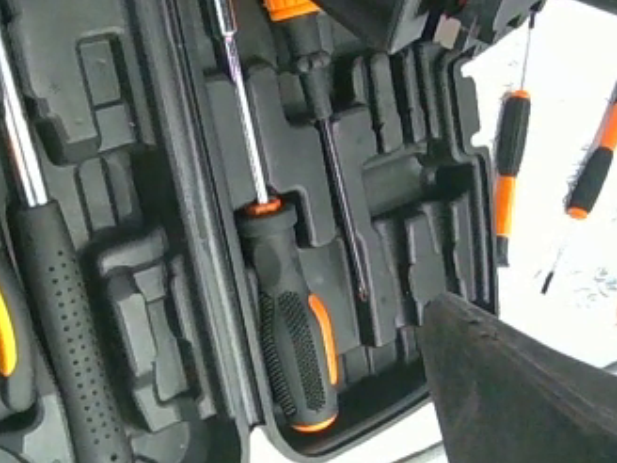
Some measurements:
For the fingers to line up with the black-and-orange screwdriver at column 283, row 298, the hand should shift 1.2 inches to the right.
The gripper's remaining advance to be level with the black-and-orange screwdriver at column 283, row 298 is 3.1 inches.
